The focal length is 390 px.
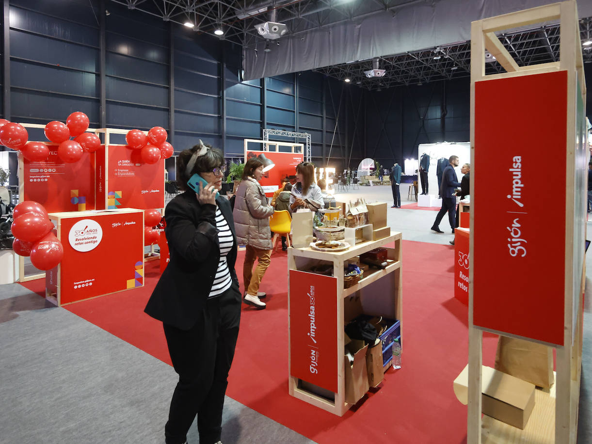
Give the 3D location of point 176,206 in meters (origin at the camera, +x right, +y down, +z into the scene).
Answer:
(-0.48, -0.06, 1.55)

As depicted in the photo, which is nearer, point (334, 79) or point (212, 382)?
point (212, 382)

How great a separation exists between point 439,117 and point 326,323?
25038 mm

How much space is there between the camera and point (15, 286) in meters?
4.54

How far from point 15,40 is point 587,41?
64.0 ft

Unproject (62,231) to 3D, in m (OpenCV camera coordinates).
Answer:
(-2.34, 0.09, 3.86)

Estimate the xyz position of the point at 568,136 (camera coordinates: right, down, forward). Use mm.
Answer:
(857, -270, 1219)

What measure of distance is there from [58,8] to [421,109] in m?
20.3

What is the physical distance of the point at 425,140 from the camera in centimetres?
2494

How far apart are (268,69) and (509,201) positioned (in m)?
14.5

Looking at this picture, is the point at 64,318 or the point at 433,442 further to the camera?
the point at 64,318

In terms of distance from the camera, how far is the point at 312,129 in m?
22.2

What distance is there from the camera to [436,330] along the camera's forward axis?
10.5 ft

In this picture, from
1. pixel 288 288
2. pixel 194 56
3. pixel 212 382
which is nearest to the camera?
pixel 212 382

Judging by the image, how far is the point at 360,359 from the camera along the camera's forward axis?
7.05 feet

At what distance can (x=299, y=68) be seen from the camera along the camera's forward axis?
516 inches

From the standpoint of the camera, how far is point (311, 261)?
2.34 metres

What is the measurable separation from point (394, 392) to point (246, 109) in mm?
17097

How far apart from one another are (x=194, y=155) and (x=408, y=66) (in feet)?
76.6

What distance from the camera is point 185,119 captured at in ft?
51.3

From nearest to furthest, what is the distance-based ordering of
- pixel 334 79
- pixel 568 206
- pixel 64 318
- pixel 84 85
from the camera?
pixel 568 206, pixel 64 318, pixel 84 85, pixel 334 79

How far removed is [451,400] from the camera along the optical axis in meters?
2.21
